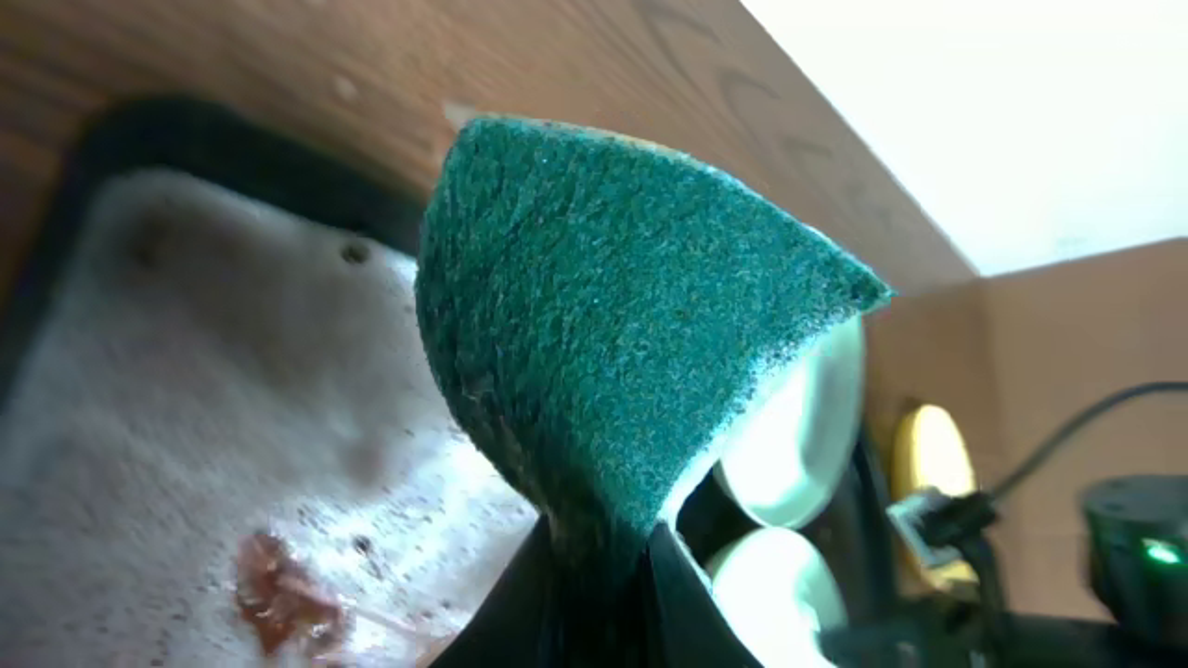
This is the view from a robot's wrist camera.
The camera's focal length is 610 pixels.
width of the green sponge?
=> About 5.9 centimeters.
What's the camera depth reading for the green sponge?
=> The green sponge sits about 8.7 centimeters away.
